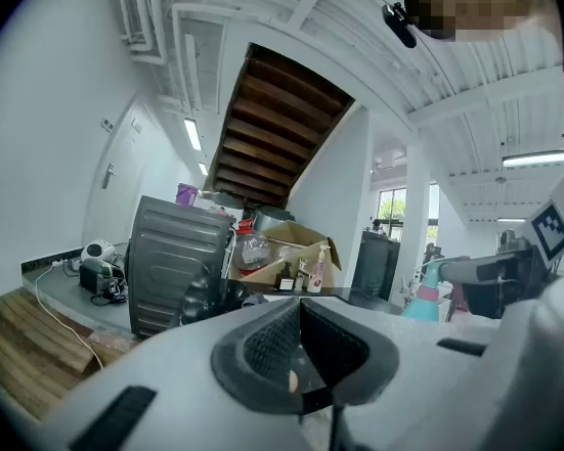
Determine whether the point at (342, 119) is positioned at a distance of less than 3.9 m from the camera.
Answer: yes
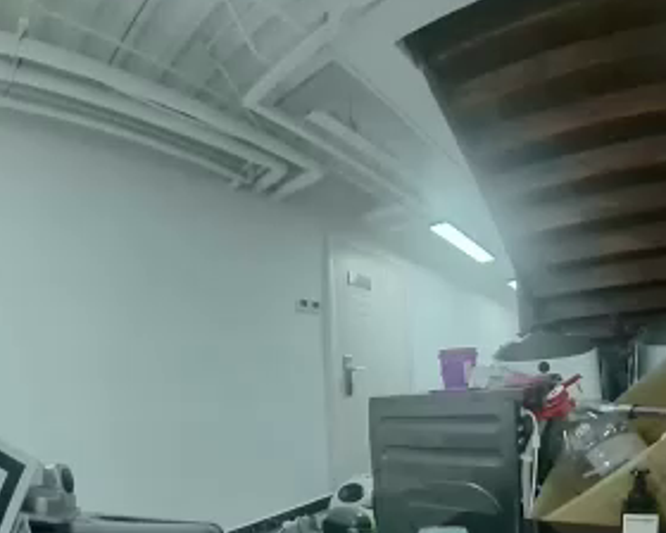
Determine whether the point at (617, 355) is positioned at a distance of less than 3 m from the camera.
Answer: yes
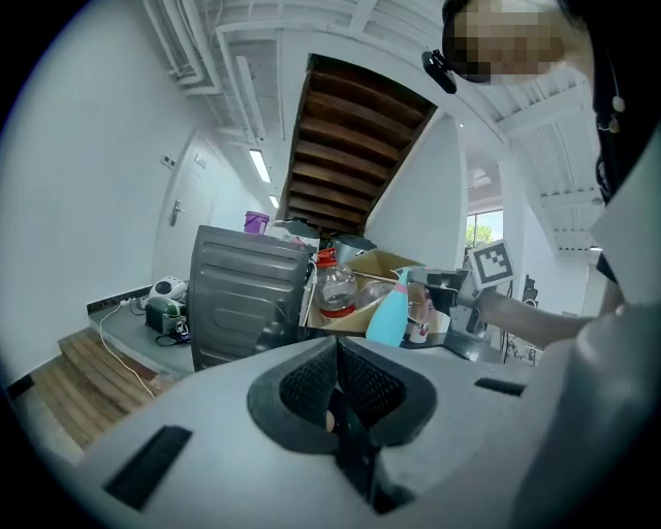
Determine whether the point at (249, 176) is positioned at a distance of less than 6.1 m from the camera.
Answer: yes
